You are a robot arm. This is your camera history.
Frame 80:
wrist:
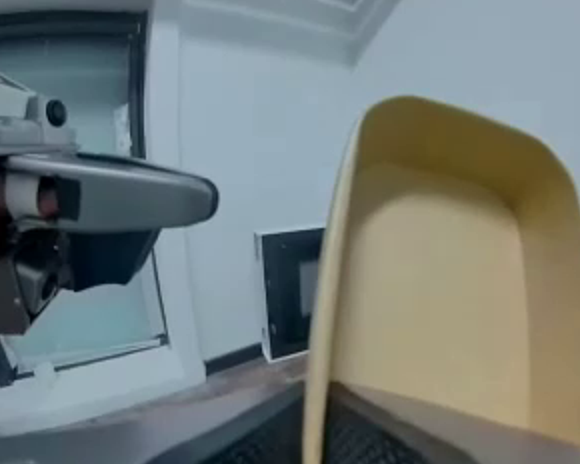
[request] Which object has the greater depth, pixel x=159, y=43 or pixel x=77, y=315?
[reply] Pixel x=77, y=315
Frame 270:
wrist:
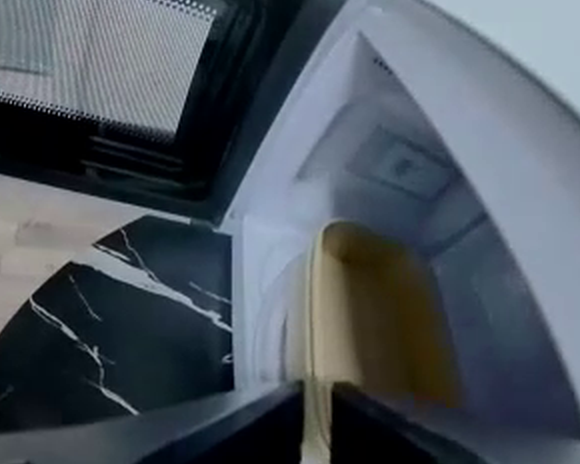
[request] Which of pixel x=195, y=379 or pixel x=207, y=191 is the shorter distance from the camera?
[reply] Pixel x=195, y=379
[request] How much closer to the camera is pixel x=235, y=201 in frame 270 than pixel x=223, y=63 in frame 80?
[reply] 0.96 m
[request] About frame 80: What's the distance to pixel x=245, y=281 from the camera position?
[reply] 1.45 m
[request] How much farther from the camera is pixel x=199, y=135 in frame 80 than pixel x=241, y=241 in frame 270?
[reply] 0.98 m
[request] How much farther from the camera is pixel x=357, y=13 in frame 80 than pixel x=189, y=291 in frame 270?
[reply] 1.18 m
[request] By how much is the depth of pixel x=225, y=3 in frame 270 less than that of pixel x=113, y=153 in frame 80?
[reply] 1.16 m
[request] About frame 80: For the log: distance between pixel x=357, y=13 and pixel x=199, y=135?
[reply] 1.12 m
